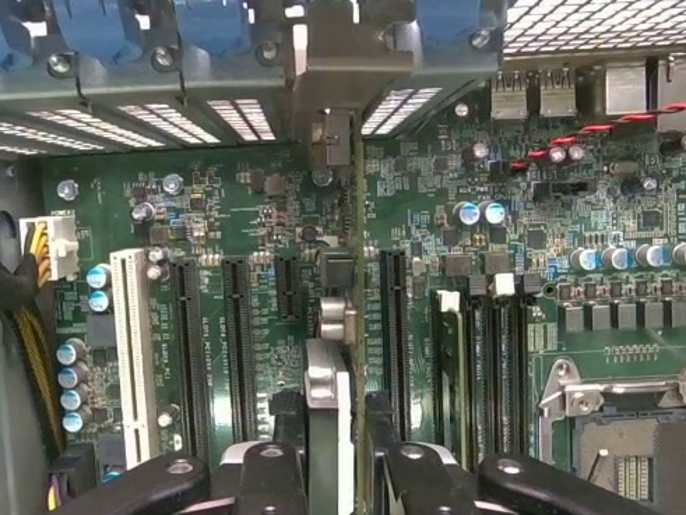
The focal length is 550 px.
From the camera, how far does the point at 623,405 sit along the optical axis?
9.03 inches

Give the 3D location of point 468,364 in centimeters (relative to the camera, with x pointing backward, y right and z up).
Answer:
(-22.4, 5.0, -4.3)

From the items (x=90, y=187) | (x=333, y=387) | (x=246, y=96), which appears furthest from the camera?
(x=90, y=187)

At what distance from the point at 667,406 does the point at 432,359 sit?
0.10 m

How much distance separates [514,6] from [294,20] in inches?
2.37

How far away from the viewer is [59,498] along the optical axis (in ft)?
0.63

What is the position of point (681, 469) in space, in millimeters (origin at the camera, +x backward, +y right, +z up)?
(-234, 137, -86)

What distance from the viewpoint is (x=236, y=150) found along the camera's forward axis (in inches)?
8.32

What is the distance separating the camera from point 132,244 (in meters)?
0.21

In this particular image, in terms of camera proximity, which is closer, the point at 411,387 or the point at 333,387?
the point at 333,387

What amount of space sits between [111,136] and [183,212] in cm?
5.5

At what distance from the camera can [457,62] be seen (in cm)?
10.7

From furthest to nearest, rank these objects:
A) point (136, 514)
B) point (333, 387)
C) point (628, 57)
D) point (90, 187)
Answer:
point (90, 187) > point (628, 57) > point (333, 387) > point (136, 514)

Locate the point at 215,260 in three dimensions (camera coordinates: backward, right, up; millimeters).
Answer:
(-214, -50, -1)

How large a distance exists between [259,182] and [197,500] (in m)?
0.14

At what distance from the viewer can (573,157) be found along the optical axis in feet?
0.68

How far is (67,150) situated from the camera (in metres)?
0.19

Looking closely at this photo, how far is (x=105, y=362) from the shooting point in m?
0.21

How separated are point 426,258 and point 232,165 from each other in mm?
85

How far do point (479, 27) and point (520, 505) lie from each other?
8.8 centimetres

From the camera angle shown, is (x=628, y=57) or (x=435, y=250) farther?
(x=435, y=250)

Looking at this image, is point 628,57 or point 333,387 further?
point 628,57

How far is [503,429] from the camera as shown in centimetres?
22.7
